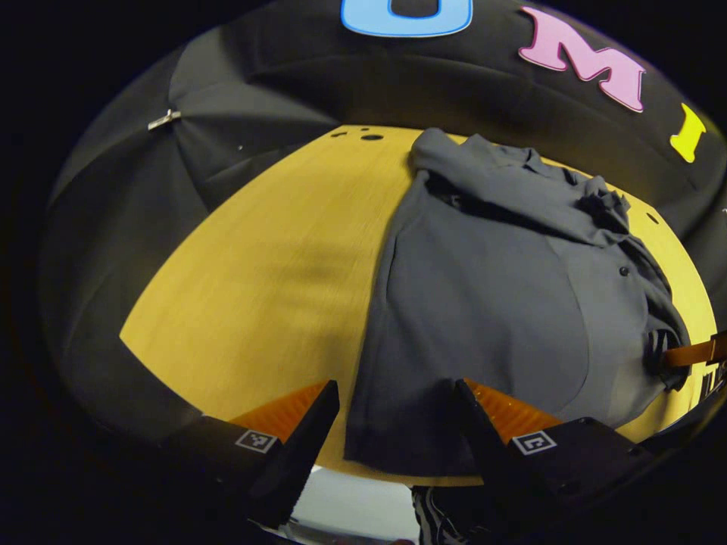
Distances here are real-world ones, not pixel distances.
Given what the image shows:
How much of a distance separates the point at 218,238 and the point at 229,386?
21.3cm

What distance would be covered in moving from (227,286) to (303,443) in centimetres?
20.2

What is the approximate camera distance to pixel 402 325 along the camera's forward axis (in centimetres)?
18.1

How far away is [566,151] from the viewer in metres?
0.39

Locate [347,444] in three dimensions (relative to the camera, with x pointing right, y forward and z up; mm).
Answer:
(-16, 124, -130)

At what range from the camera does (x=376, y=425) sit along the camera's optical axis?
13.1 cm

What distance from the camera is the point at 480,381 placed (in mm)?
145

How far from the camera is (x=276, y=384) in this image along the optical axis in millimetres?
160

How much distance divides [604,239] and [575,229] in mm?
62

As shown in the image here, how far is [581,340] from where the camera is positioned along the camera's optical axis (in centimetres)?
14.6

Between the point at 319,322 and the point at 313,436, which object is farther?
the point at 319,322

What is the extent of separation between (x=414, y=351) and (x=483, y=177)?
26.7 centimetres

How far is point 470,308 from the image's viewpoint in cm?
18.6

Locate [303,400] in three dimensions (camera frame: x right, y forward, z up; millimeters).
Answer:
(-35, 110, -76)

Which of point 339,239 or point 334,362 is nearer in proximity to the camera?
point 334,362

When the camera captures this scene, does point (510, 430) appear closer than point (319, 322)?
Yes

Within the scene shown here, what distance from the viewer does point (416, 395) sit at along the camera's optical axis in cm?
14.3

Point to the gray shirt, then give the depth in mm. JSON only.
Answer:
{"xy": [490, 303], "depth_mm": 187}
